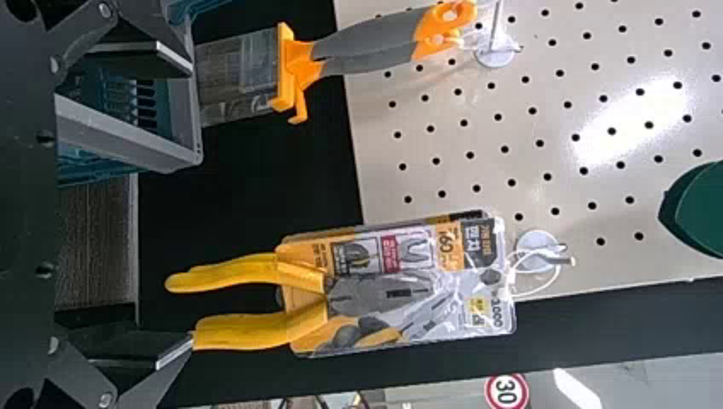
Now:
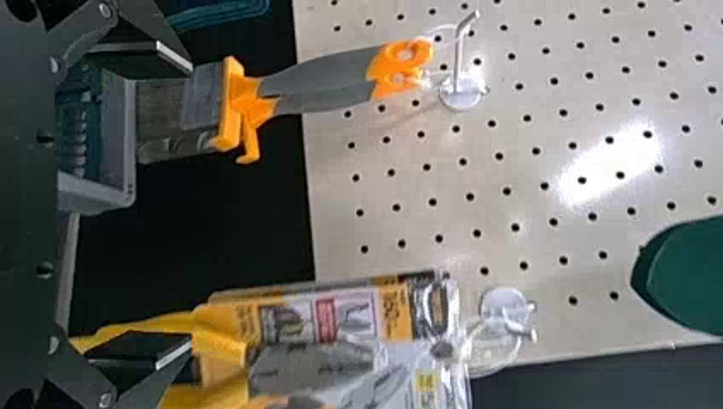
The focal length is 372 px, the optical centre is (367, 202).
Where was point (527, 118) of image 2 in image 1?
[560, 73]
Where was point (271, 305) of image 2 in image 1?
[342, 243]
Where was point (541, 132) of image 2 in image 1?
[573, 86]
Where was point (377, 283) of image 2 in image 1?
[432, 223]
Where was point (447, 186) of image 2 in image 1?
[483, 140]
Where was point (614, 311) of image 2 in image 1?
[639, 249]
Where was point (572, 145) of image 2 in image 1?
[602, 98]
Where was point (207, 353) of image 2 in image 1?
[289, 284]
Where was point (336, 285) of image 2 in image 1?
[396, 225]
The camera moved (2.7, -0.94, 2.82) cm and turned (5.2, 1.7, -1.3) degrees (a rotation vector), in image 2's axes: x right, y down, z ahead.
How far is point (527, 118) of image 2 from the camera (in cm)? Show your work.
In image 1: (560, 73)
Lens distortion: small
Corrected for the turn = (560, 73) rotated by (-5.2, -1.7, 1.3) degrees = (544, 115)
Disparity in x = 544 - 527 = 17 px
Pixels from centre = 544 - 367 = 177 px
Depth = (focal length * move right - pixels from centre * move ahead) / disparity = (372 * 2.7 - 177 * 2.82) / 17 = (1004.4 - 499.14) / 17 = 505.26 / 17 = 29.7 cm
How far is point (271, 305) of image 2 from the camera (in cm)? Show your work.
In image 1: (342, 243)
Lens distortion: small
Corrected for the turn = (342, 243) rotated by (-5.2, -1.7, 1.3) degrees = (329, 277)
Disparity in x = 329 - 271 = 58 px
Pixels from centre = 329 - 367 = -38 px
Depth = (focal length * move right - pixels from centre * move ahead) / disparity = (372 * 2.7 - (-38) * 2.82) / 58 = (1004.4 - (-107.16)) / 58 = 1111.56 / 58 = 19.2 cm
